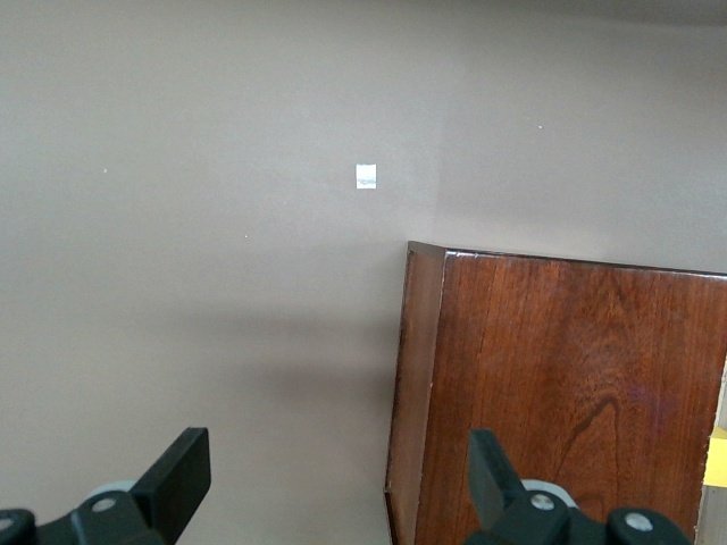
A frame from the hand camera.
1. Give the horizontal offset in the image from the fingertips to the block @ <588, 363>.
7.7 in to the right.
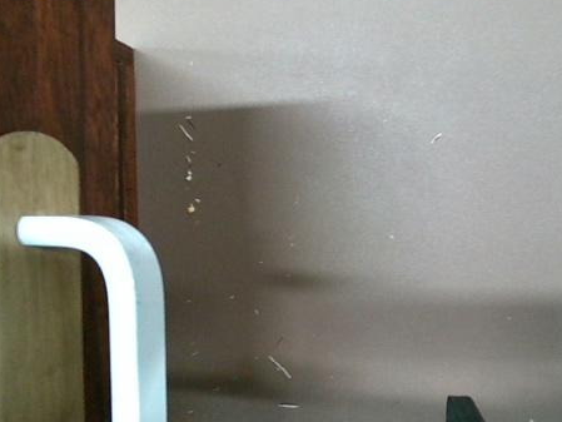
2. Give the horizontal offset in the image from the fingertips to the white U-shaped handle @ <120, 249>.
1.6 in to the left.
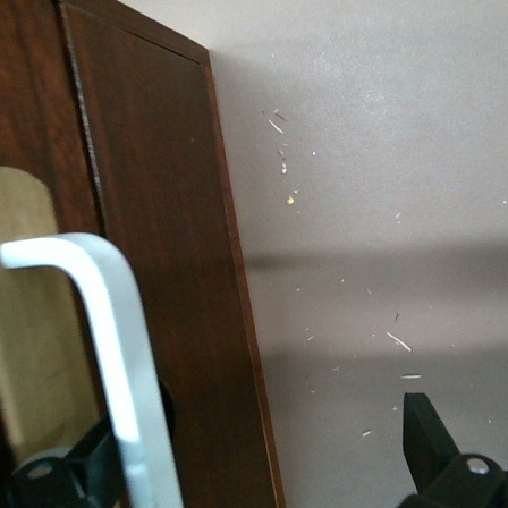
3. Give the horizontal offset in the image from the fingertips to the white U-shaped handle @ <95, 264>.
1.7 in to the left.
